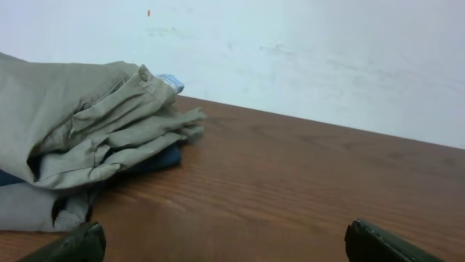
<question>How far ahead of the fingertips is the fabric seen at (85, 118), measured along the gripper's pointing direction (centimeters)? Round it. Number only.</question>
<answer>17</answer>
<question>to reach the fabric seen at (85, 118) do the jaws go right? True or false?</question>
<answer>false</answer>
